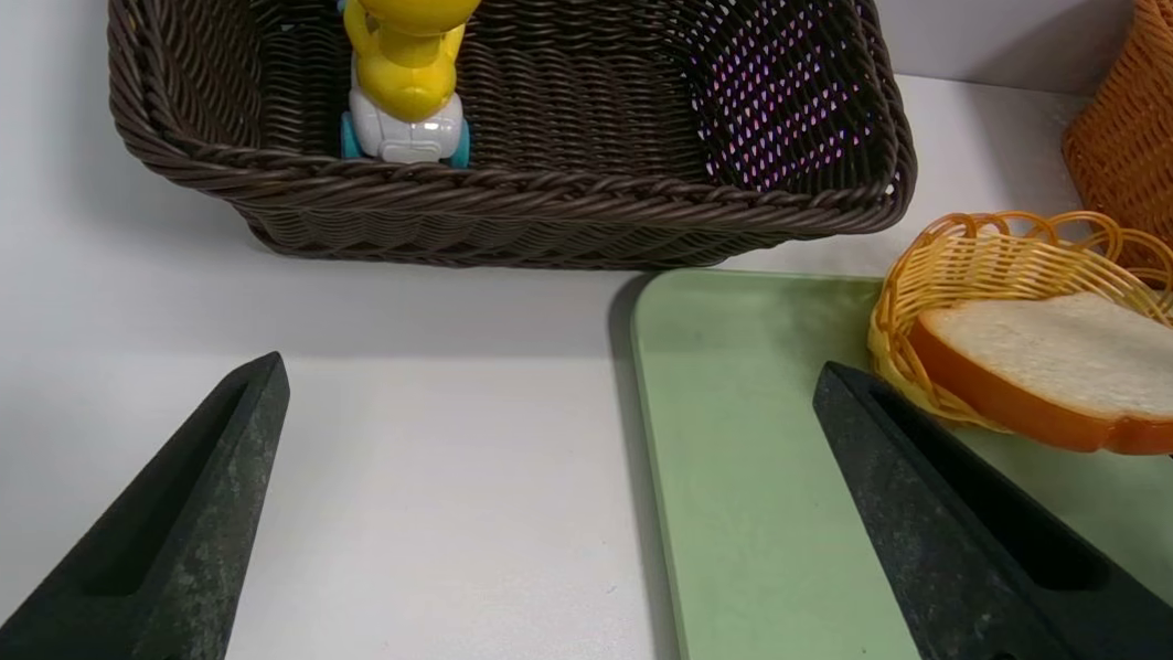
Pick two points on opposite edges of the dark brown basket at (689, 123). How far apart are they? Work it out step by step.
Actual span ≈ 29.1 cm
Edges: (121, 134), (909, 134)
Span in the image = 909 − 121 = 788 px
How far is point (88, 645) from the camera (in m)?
0.07
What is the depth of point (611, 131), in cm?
37.9
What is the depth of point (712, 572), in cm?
30.5
